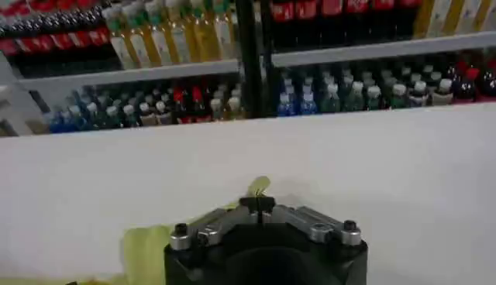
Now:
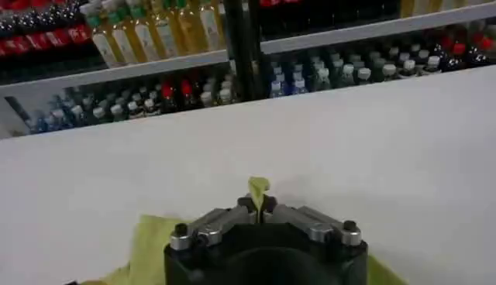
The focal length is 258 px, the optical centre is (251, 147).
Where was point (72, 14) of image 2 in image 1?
[94, 17]
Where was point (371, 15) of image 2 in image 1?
[384, 35]
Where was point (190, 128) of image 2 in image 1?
[188, 141]
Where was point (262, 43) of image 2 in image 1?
[273, 56]
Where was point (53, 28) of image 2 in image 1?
[75, 29]
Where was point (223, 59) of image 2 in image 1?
[234, 68]
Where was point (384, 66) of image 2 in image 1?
[395, 86]
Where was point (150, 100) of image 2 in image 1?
[162, 102]
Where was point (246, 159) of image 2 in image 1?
[236, 177]
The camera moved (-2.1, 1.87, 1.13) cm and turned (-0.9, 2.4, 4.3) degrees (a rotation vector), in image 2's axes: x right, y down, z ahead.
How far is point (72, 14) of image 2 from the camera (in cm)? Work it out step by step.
Same point in image 1: (94, 17)
Lens distortion: small
Corrected for the turn = (94, 17) rotated by (0.9, -2.4, -4.3) degrees = (68, 21)
Shift in y = 21 - 14 = 7 px, too small to triangulate
Depth by eye ≈ 78.9 cm
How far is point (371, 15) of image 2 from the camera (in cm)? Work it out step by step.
Same point in image 1: (384, 35)
Lens distortion: small
Corrected for the turn = (384, 35) rotated by (0.9, -2.4, -4.3) degrees = (363, 23)
Shift in x = 363 - 371 = -8 px, too small to triangulate
Depth by eye ≈ 77.3 cm
